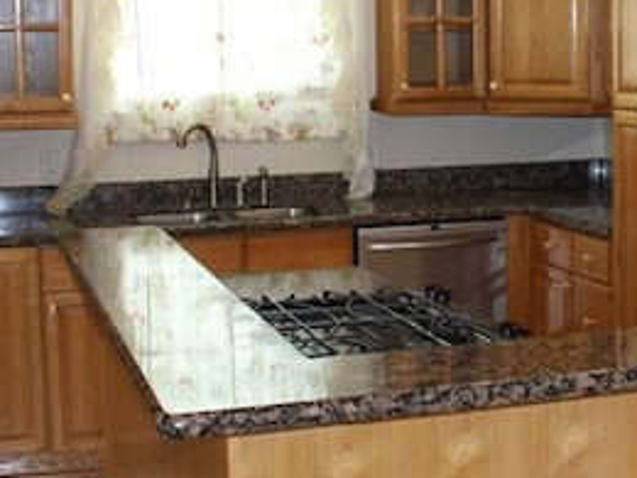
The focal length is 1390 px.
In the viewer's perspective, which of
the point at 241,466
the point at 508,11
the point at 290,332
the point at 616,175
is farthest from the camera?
the point at 508,11

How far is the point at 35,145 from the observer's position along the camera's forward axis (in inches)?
226

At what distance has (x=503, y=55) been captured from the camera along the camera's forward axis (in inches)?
220

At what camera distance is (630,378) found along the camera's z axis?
2.32 metres

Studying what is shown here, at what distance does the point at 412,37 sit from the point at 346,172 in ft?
2.17

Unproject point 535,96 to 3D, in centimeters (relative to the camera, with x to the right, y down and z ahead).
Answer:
(87, -57, 556)

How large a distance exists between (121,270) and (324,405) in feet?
4.41

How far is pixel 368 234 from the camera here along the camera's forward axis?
214 inches

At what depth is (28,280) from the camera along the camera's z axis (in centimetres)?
519

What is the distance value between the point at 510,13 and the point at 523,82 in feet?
0.93

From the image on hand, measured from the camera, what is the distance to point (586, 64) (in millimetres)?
5442

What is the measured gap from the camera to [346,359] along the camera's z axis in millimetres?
2468

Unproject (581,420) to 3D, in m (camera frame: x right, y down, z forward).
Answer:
(0.45, 0.31, 2.37)

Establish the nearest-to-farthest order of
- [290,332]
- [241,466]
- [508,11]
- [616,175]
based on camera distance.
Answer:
[241,466] → [290,332] → [616,175] → [508,11]

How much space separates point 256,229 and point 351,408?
3.16 meters

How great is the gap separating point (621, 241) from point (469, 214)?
0.90 meters

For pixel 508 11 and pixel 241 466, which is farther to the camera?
pixel 508 11

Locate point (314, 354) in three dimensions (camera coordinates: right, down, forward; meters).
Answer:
(-0.01, 0.22, 2.75)

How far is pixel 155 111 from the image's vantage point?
574 cm

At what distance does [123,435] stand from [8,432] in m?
1.82

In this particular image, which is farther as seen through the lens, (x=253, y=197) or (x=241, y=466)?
(x=253, y=197)

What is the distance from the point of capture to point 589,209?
531cm

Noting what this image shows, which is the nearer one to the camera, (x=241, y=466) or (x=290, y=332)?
(x=241, y=466)
